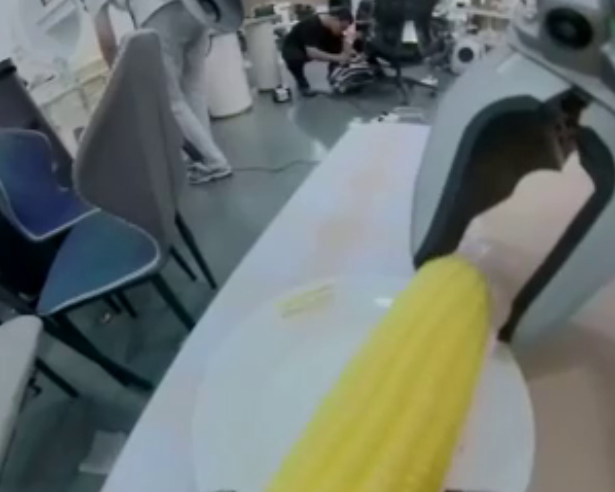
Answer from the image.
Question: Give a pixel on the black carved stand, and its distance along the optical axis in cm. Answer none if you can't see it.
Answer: none

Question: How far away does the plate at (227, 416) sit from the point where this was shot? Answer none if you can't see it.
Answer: about 12.8 cm

